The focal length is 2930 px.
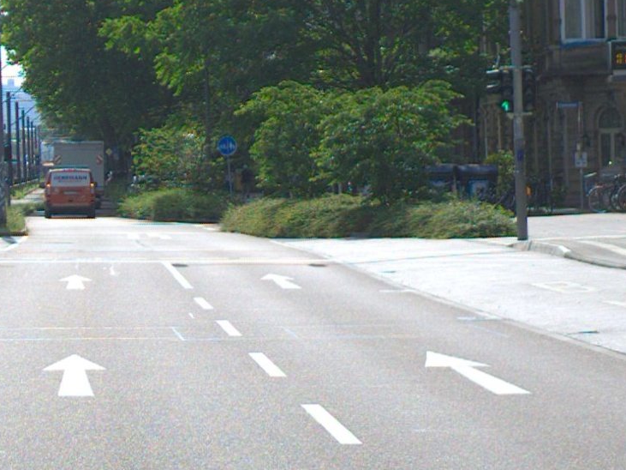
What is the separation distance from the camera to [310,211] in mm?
69760

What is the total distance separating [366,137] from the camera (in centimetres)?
6650

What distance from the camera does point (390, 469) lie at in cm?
1498

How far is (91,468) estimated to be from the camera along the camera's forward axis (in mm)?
14960

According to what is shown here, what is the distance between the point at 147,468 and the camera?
591 inches

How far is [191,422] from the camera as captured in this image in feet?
58.9

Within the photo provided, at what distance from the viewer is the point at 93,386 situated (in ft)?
69.4

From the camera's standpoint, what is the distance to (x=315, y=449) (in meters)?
15.9

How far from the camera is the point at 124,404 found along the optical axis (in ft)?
63.4
